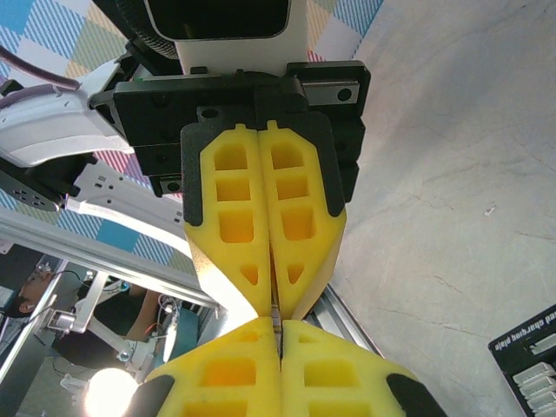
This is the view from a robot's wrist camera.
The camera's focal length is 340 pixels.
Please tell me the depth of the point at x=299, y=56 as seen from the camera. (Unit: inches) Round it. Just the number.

6

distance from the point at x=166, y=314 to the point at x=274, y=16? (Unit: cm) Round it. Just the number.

104

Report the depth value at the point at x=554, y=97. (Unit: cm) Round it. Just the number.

27

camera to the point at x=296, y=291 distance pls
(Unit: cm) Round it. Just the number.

10

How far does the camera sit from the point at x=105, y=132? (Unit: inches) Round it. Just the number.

11

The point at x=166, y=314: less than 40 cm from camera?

no

